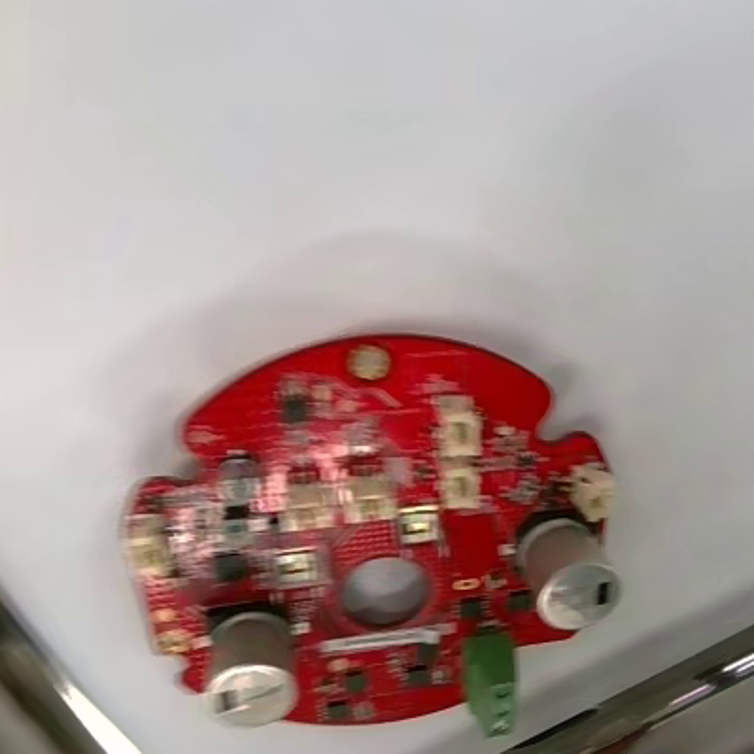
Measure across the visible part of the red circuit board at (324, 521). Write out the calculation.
Physical span ≈ 7.3 cm
Opposite edges: (140, 484), (516, 560)
Apparent span = √((516 - 140)² + (560 - 484)²) = 384 px
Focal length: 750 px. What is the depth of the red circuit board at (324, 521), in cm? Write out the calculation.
Depth = focal length × physical span / apparent span = 750 × 7.3 / 384 = 14.3 cm
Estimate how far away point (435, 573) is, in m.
0.15
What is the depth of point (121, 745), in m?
0.16
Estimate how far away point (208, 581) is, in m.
0.14
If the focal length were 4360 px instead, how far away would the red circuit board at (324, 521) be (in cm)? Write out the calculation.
Depth = focal length × physical span / apparent span = 4360 × 7.3 / 384 = 82.9 cm
